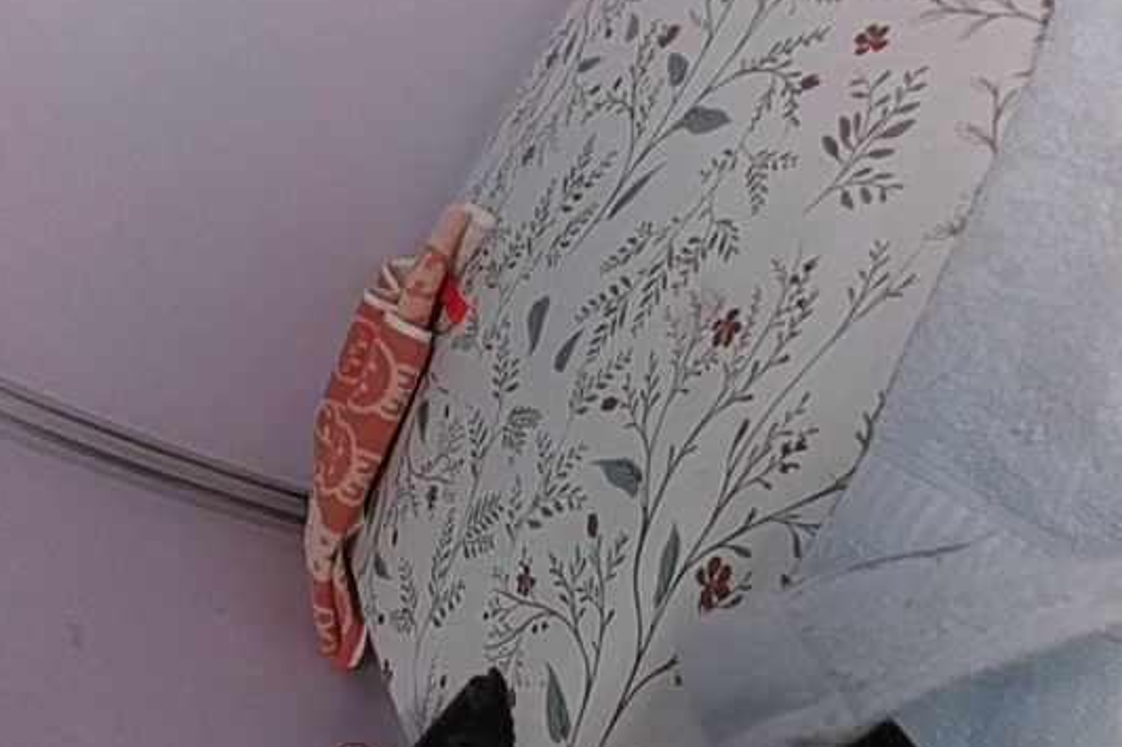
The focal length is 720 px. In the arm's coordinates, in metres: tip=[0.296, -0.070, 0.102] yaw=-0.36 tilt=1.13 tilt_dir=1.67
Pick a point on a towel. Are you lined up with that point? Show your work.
Towel: at (384, 356)
Going straight down, the gripper lands at: (937, 690)
Offset right in the picture ≈ -0.307 m
Offset up in the picture ≈ 0.199 m
Picture right, in the arm's axes = (cos(yaw), sin(yaw)) = (cos(-0.36), sin(-0.36)) = (0.936, -0.352)
Picture up, in the arm's axes = (-sin(yaw), cos(yaw)) = (0.352, 0.936)
Move = offset right × picture right + offset up × picture up = -0.307 × (0.936, -0.352) + 0.199 × (0.352, 0.936) = (-0.217, 0.294) m
New position = tip + move = (0.296, -0.070) + (-0.217, 0.294) = (0.079, 0.224) m
Distance to move = √((-0.217)² + 0.294²) = 0.365 m
Lined up (within 0.02 m)? 0.365 ≥ 0.02, so no
